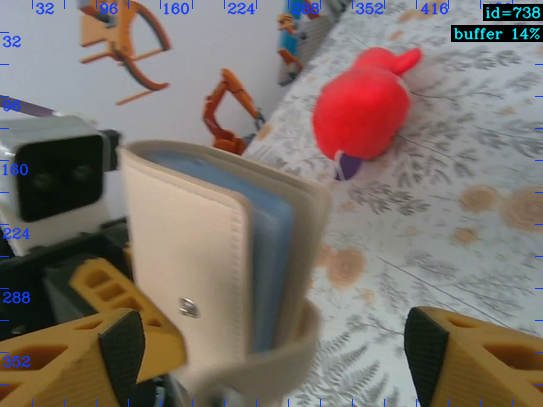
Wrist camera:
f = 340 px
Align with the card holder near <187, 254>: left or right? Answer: left
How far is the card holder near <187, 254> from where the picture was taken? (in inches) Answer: approx. 4.3 in
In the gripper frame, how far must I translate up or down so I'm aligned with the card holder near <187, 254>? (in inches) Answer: 0.3 in up
